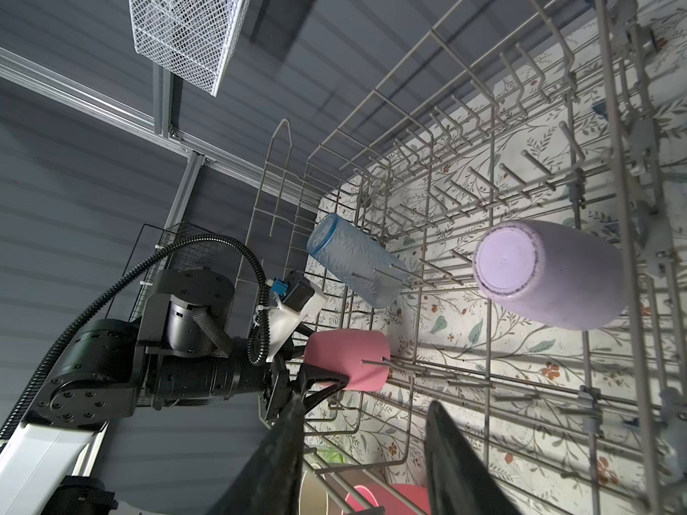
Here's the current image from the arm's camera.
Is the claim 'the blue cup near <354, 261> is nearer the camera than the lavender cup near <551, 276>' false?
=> yes
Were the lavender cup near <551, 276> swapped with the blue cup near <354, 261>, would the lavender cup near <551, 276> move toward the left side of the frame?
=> yes
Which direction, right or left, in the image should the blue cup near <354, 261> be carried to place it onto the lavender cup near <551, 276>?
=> right
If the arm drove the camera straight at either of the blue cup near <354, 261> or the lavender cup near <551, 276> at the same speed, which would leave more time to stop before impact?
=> the blue cup
